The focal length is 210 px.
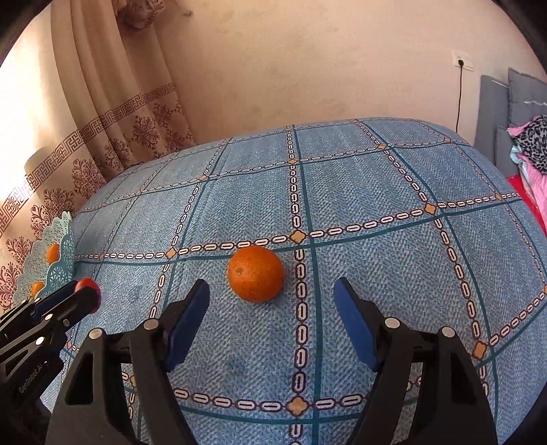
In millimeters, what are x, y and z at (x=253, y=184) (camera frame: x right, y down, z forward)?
(-22, -49, 245)

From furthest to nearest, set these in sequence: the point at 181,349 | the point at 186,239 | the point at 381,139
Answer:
the point at 381,139 > the point at 186,239 > the point at 181,349

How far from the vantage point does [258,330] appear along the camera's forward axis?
12.9 centimetres

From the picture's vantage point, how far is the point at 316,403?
3.46 inches

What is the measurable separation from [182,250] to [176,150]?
923 mm

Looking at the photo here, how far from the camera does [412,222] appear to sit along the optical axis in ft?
0.50

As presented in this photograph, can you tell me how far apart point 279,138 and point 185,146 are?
812 mm

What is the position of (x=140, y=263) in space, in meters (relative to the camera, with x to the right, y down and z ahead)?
(-0.141, 0.041, 0.193)

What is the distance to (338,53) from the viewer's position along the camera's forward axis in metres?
0.66

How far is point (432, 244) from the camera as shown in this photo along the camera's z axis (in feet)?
0.44

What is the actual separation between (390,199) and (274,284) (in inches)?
5.35

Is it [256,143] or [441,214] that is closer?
[441,214]

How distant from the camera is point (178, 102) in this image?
0.81 metres

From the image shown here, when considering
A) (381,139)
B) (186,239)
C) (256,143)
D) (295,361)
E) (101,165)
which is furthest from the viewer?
(101,165)

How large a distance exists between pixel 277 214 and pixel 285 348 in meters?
0.12

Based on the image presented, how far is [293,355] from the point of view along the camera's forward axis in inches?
4.43

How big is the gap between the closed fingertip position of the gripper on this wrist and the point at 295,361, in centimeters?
5.3

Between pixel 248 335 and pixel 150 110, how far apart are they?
791 millimetres

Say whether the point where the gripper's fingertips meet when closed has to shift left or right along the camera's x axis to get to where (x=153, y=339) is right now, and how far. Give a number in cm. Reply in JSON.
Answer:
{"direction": "left", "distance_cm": 4.6}

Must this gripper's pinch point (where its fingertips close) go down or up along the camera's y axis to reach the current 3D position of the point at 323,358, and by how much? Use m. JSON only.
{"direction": "down", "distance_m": 0.044}

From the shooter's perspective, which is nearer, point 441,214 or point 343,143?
point 441,214

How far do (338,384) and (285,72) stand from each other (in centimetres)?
101.3

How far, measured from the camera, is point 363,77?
71.9 centimetres

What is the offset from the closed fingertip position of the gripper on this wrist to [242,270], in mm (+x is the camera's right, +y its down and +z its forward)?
(-19, -8, 0)

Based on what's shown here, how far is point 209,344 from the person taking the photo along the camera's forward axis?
0.417 feet

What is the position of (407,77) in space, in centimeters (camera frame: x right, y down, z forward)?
(65.2, -71.0, 66.2)

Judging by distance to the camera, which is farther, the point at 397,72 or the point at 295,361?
the point at 397,72
